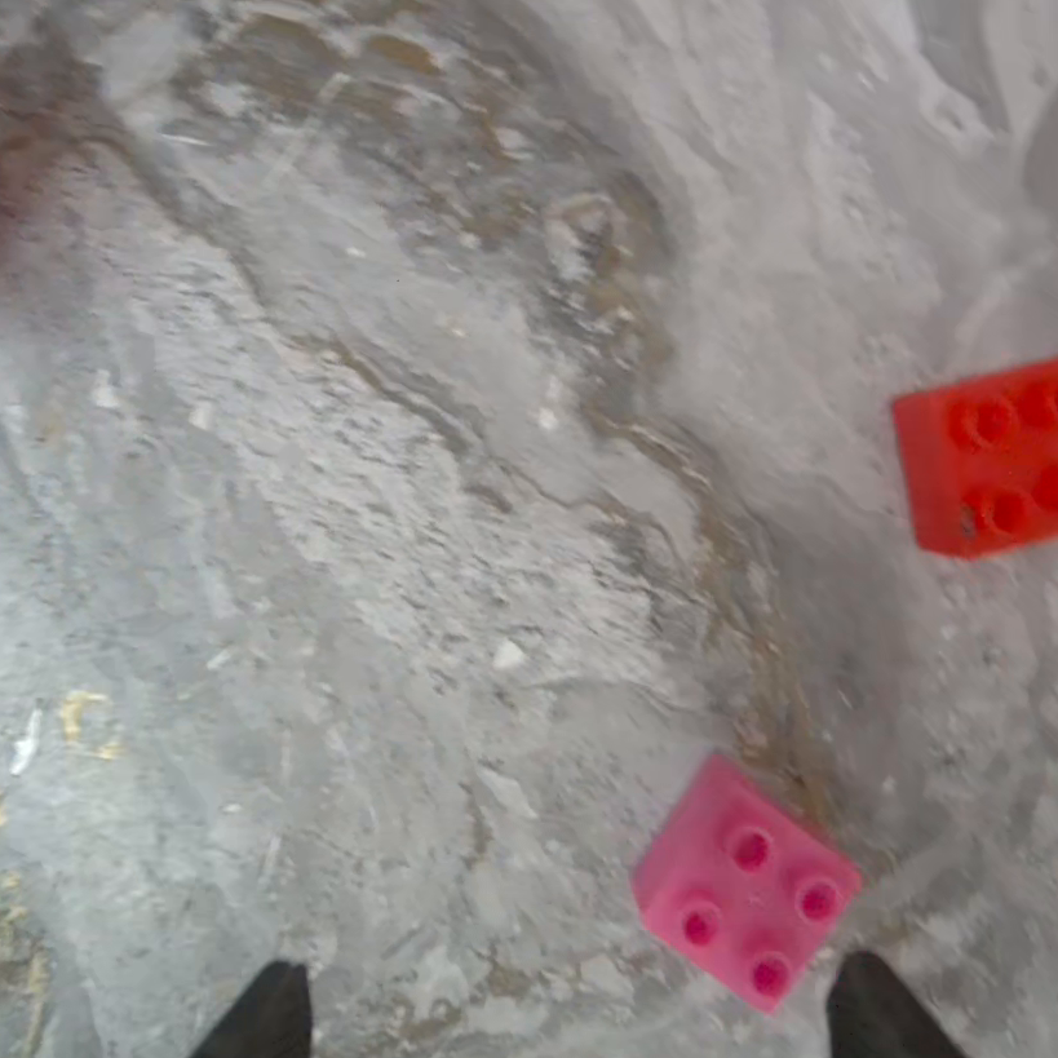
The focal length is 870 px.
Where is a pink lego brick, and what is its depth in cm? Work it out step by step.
Position in the image: (746, 890)
Opposite edges: (689, 957), (789, 818)
Span in pixels = √((789 − 689)² + (957 − 818)²) = 171 px
True span ≈ 3.1 cm
Depth = focal length × true span ÷ span in pixels = 870 × 3.1 ÷ 171 = 15.8 cm
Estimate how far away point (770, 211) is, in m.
0.183
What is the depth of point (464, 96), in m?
0.178
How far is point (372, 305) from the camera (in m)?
0.179
